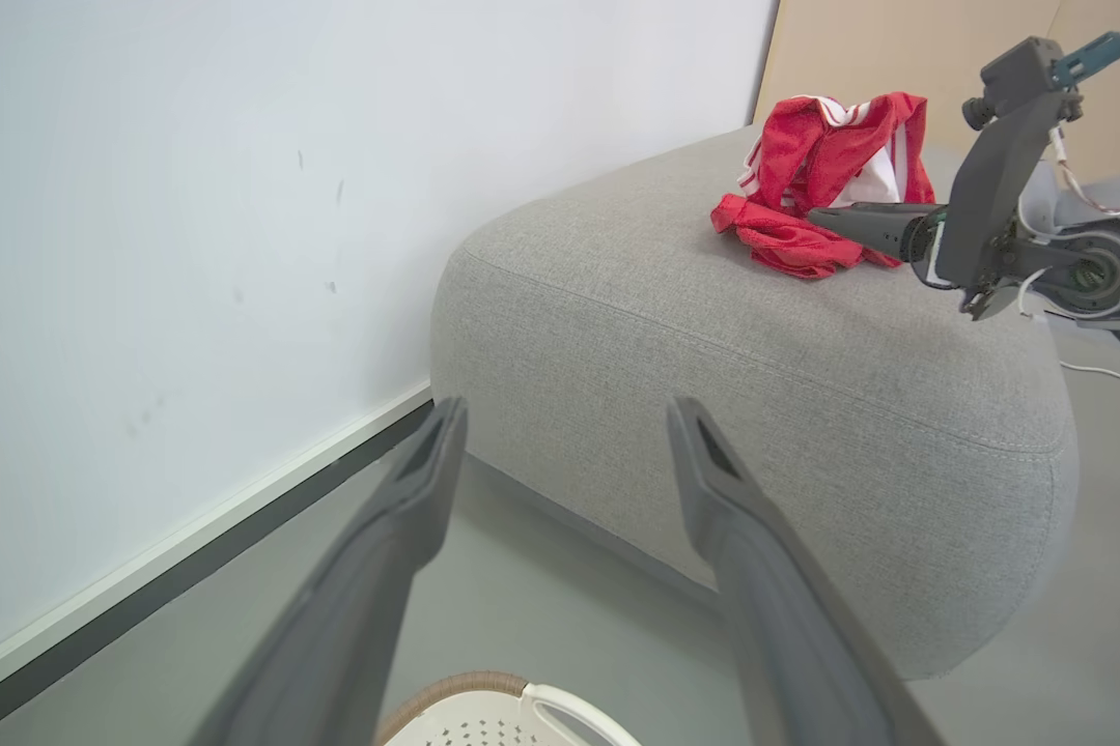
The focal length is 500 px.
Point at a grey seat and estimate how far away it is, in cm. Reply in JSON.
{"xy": [730, 353], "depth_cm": 36.5}
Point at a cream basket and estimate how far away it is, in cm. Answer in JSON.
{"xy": [502, 714], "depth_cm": 33.8}
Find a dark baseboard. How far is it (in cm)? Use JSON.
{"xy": [210, 549], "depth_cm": 49.8}
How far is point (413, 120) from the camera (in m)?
0.519
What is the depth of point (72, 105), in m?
0.299
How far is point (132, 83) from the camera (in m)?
0.321
